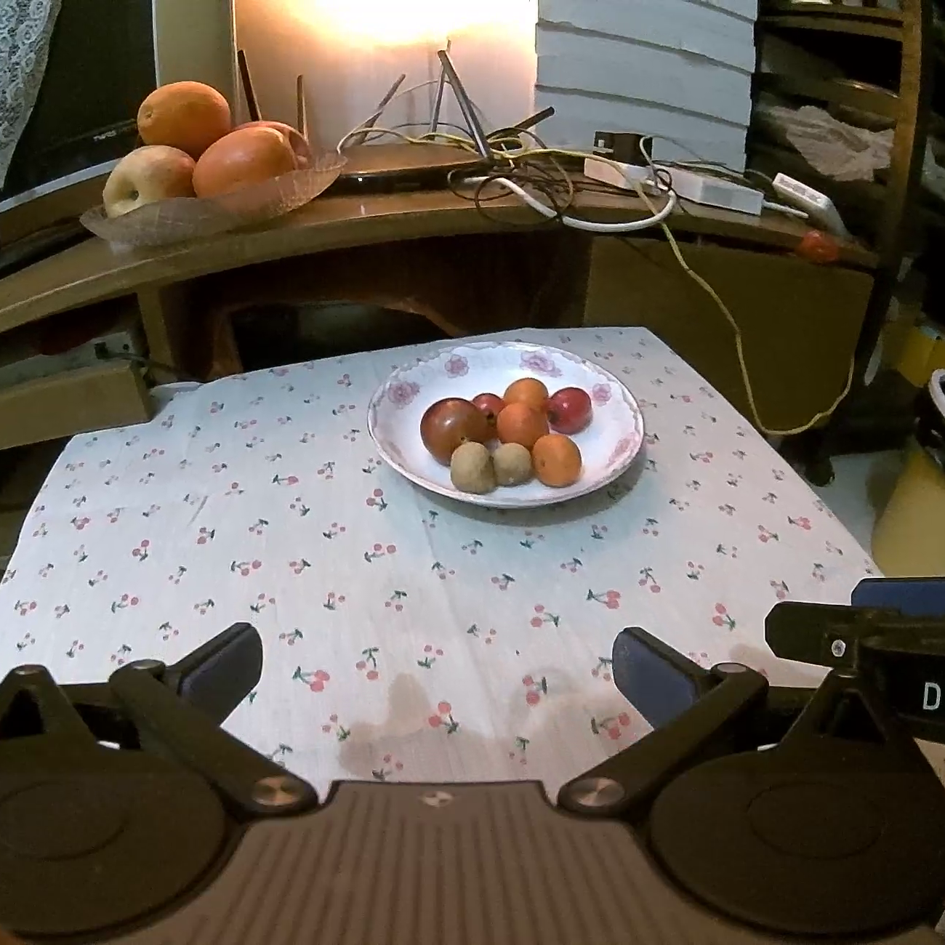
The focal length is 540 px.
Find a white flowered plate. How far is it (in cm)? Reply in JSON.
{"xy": [466, 372], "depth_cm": 40.9}
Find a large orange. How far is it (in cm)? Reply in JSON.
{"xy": [187, 116], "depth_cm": 33.0}
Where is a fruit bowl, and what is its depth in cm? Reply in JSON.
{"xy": [179, 218], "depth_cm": 32.5}
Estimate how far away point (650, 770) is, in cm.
6.2
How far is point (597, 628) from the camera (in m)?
0.261
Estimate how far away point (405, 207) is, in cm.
40.5
